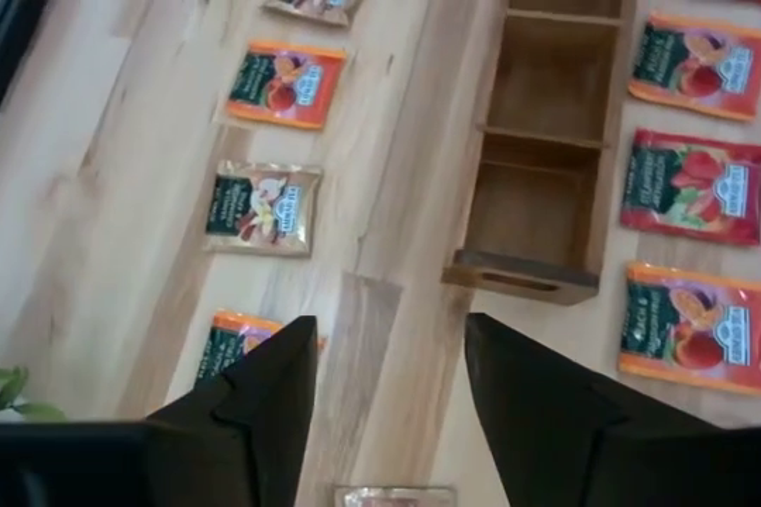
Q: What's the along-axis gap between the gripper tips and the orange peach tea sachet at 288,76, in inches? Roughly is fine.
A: 10
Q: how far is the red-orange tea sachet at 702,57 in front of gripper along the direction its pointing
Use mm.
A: 223
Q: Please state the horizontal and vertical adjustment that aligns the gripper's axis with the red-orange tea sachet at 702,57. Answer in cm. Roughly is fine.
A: right: 22, up: 8
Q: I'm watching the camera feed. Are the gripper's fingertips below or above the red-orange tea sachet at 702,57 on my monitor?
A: below
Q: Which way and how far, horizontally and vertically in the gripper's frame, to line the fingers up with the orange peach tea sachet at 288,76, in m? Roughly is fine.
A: left: 0.06, up: 0.07
